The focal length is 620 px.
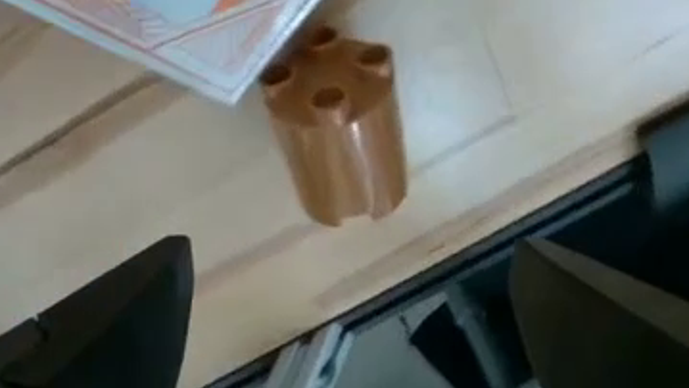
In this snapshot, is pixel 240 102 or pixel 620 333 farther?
pixel 240 102

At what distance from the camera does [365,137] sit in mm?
144

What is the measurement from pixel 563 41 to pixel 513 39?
0.69 inches

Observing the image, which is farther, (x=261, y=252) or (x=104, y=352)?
(x=261, y=252)

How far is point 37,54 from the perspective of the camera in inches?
5.35

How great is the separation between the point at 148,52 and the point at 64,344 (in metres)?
0.07

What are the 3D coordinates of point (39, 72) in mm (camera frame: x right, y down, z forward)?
(-71, -28, 139)

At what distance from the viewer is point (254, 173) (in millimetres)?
186

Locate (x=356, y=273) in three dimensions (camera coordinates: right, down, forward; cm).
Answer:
(0.4, 3.0, 24.0)

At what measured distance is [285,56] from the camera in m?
0.15

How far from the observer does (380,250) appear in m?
0.23

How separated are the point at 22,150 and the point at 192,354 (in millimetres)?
123

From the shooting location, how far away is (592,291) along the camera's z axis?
85 mm

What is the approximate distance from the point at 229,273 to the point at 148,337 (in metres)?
0.14

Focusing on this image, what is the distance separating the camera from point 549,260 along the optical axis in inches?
3.82

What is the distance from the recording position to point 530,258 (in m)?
0.10

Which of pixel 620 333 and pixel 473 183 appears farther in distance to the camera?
pixel 473 183
